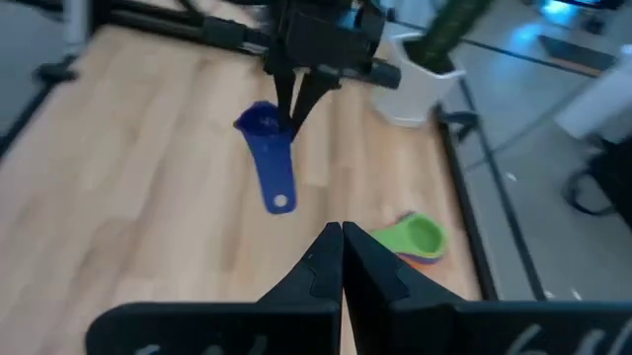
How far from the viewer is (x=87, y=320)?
0.362 metres

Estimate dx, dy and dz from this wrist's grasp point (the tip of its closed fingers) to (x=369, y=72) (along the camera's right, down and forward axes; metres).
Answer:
(0.042, -0.114, 0.179)

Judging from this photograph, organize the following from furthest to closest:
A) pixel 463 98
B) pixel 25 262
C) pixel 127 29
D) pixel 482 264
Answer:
pixel 463 98
pixel 127 29
pixel 482 264
pixel 25 262

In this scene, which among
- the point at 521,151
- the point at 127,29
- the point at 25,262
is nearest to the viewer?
the point at 25,262

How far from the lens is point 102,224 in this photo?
423 mm

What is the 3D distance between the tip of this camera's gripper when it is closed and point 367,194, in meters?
0.460

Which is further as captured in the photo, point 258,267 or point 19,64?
point 19,64

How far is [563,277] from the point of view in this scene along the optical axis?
65.40 inches

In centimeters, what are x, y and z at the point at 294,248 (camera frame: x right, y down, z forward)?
(-2.5, 10.5, 47.2)

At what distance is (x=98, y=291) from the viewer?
1.248 feet

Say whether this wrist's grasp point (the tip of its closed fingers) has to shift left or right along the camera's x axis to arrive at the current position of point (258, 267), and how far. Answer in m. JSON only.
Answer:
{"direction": "left", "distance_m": 0.085}

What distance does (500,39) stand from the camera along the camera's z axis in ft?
9.709

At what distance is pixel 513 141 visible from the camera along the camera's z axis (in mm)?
2193

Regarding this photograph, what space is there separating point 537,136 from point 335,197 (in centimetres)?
239.2

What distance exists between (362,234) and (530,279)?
1929 millimetres

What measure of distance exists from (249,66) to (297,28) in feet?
1.546

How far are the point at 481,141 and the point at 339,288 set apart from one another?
2348 mm

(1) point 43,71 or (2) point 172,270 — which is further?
(1) point 43,71

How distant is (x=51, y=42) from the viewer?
56.7cm

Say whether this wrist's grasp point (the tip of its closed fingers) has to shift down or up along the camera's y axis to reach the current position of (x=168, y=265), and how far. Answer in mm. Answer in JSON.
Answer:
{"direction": "down", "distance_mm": 96}

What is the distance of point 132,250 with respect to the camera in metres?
0.415

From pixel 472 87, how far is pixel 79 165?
2.616m

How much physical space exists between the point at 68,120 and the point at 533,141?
2.636 meters

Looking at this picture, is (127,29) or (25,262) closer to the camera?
(25,262)

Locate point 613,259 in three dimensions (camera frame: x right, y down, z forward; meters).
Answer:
(1.735, 0.469, 1.816)

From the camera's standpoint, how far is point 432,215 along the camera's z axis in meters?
0.571

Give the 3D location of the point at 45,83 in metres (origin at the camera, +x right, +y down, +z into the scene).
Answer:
(-0.437, -0.156, 0.520)
